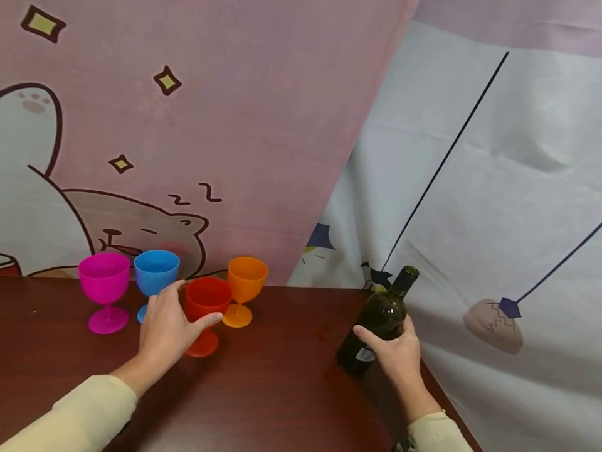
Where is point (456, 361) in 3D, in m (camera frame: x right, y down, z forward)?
(0.309, 0.301, 0.618)

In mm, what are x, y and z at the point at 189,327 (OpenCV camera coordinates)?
(-176, 177, 452)

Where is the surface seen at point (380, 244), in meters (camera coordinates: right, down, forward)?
(0.205, 0.053, 0.785)

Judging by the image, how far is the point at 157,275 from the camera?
53.9 cm

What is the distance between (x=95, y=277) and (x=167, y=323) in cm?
18.5

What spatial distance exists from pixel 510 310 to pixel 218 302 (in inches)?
19.38

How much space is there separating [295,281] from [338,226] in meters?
0.22

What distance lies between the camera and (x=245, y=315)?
0.69m

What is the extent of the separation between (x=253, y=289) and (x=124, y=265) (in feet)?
0.85

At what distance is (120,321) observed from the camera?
0.59m

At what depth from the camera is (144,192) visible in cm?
55.9

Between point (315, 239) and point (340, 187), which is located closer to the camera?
point (340, 187)

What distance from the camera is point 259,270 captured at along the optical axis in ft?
2.02

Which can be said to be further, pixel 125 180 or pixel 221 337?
pixel 221 337

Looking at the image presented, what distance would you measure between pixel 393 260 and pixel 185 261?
1.717ft

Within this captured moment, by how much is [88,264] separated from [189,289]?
0.19m

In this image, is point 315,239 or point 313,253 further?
point 315,239

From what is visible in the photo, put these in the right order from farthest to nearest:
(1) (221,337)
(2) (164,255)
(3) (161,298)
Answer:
(1) (221,337) → (2) (164,255) → (3) (161,298)

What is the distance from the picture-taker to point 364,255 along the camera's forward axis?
0.82m

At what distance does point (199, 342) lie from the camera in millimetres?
598

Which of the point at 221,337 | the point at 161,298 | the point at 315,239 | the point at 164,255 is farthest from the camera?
the point at 315,239

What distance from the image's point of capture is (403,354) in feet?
1.71

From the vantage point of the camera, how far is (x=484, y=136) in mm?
585
